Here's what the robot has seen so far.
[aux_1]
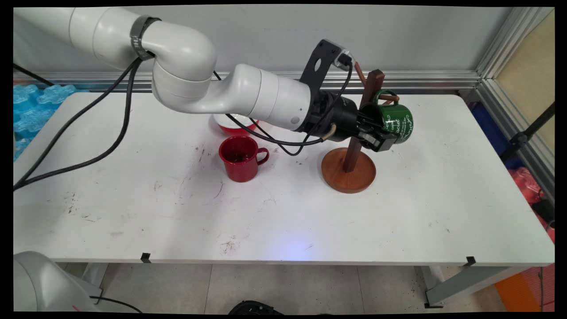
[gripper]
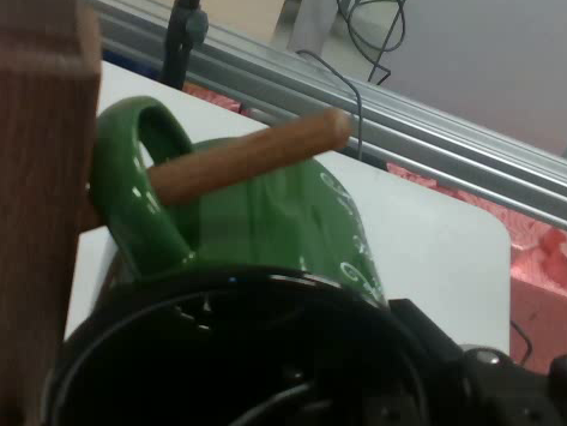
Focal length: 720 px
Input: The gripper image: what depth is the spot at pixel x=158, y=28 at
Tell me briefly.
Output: About 811 mm from the camera.
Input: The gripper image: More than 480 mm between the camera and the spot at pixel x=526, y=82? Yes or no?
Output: yes
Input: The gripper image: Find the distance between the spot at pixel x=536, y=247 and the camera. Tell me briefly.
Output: Depth: 1011 mm.
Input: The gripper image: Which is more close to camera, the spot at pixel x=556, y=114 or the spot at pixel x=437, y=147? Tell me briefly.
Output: Closer: the spot at pixel x=437, y=147
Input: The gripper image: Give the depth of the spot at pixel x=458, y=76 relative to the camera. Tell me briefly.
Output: 976 mm or so.
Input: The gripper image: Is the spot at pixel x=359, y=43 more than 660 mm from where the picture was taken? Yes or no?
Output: yes
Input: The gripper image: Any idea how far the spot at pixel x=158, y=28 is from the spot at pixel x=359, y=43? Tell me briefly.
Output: Looks like 273 mm.
